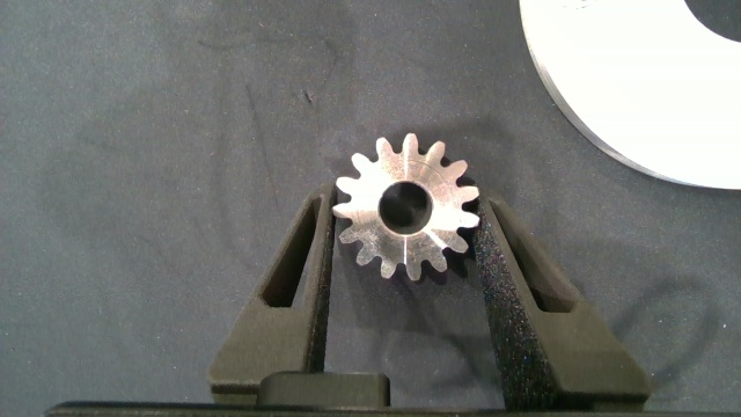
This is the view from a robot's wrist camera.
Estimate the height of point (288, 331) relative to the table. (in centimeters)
6.6 cm.

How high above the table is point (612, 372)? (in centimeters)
6.8 cm.

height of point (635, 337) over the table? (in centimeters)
0.0 cm.

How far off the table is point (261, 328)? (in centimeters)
6.6 cm.

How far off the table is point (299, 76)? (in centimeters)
0.0 cm.

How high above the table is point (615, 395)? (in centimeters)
7.1 cm.

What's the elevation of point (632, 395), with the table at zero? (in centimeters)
7.1 cm.

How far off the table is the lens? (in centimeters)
13.3 cm.

